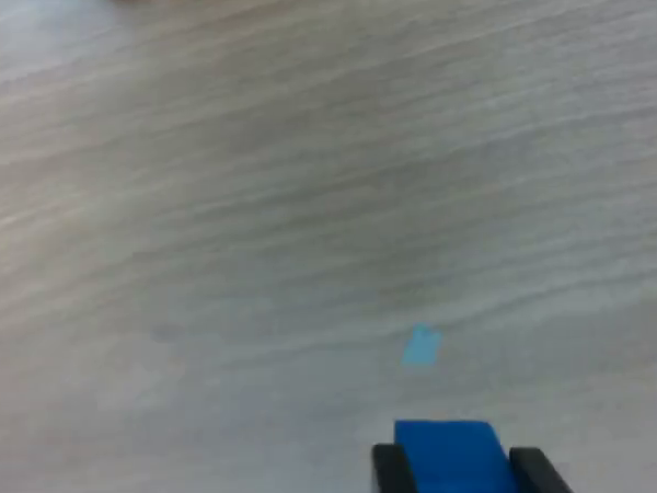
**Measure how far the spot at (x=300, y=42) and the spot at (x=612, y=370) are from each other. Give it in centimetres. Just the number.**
15.0

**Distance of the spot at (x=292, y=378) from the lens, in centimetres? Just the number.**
23.3

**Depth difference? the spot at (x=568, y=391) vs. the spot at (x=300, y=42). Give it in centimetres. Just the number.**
4.2

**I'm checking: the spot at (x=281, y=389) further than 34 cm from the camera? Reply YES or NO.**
NO

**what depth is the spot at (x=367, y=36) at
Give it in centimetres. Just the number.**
19.1

